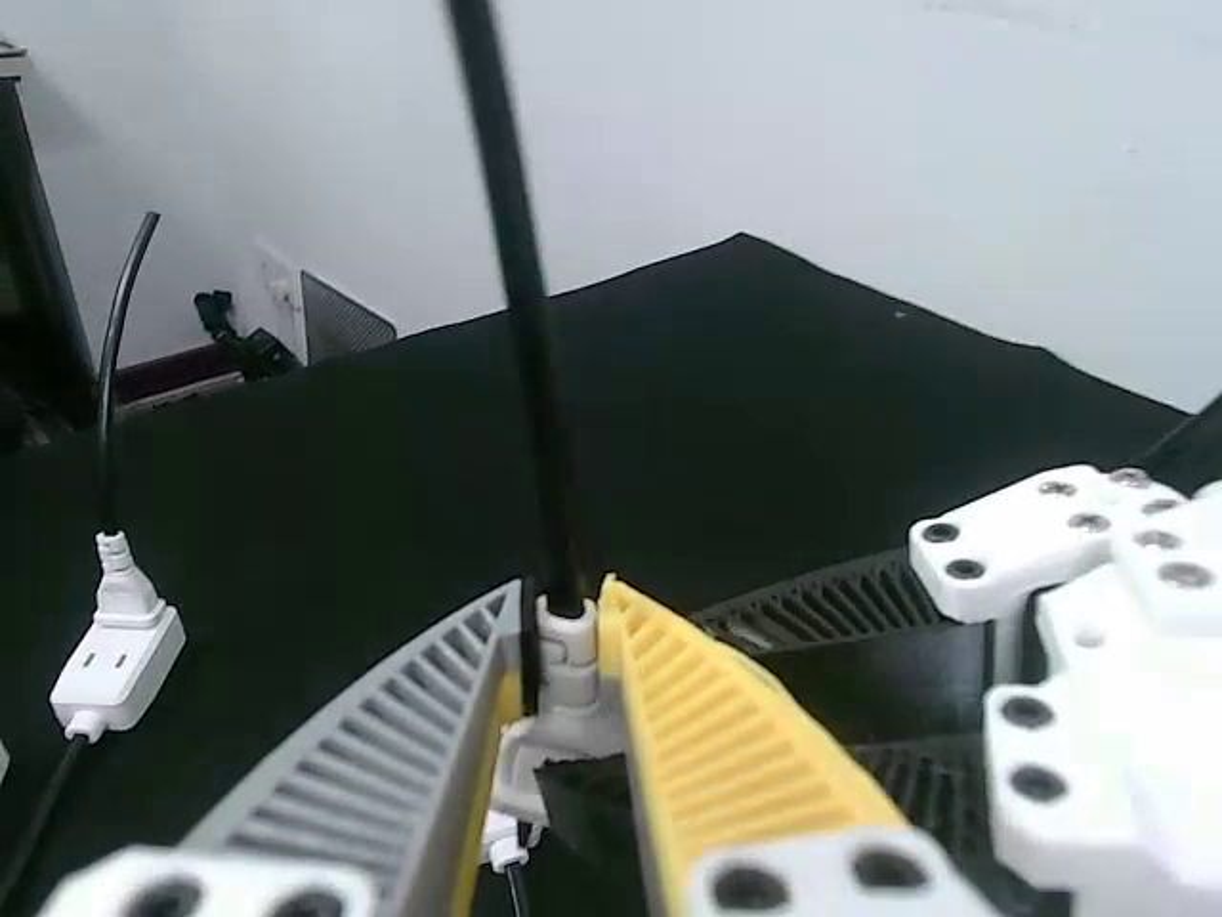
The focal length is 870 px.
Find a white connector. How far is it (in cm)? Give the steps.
Pixel: (117, 669)
Edges: (96, 739), (144, 576)
Size in pixels = √((144 - 96)² + (739 - 576)²) = 170 px
Actual size ≈ 6.0 cm
Depth = focal length × actual size / size in pixels = 870 × 6.0 / 170 = 30.7 cm
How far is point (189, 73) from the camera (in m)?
1.33
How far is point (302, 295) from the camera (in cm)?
138.2
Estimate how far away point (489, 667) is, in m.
0.11
